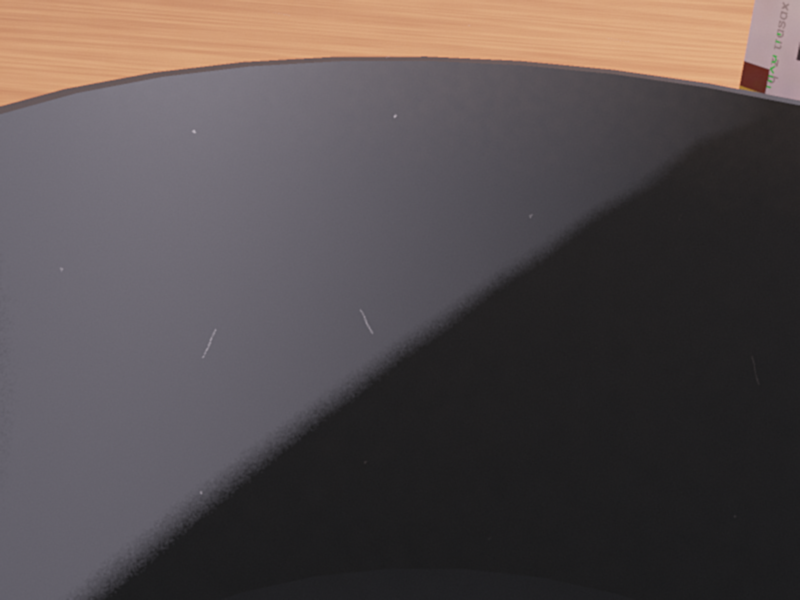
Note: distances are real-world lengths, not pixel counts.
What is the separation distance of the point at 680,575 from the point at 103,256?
0.448 feet

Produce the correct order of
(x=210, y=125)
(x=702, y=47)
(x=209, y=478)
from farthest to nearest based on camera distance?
(x=702, y=47), (x=209, y=478), (x=210, y=125)

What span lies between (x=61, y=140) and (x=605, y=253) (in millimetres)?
106

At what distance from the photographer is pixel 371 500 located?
0.30 metres

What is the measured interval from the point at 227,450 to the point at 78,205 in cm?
6.5

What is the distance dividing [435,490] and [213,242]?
7.6 centimetres

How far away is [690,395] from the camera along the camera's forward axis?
0.28 m

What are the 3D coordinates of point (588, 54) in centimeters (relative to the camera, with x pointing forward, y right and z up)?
(70.7, 9.4, 12.2)

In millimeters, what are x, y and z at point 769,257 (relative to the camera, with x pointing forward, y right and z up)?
(263, 68, 8)

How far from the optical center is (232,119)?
0.818ft

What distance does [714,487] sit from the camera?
28.4 cm

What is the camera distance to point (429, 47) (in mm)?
697

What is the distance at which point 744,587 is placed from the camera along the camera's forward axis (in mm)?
287

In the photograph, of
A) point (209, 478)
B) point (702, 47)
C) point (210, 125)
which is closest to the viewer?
point (210, 125)

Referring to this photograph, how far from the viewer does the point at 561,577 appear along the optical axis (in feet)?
1.00

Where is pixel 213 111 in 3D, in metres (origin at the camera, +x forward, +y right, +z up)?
(0.247, -0.032, 0.033)

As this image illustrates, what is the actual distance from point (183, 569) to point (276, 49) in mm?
429

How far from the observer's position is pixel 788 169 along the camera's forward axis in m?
0.26

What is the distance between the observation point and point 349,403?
284 millimetres

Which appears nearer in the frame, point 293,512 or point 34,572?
point 34,572

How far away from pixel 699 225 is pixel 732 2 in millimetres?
607

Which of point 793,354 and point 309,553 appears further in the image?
point 309,553

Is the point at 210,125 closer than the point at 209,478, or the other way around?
the point at 210,125
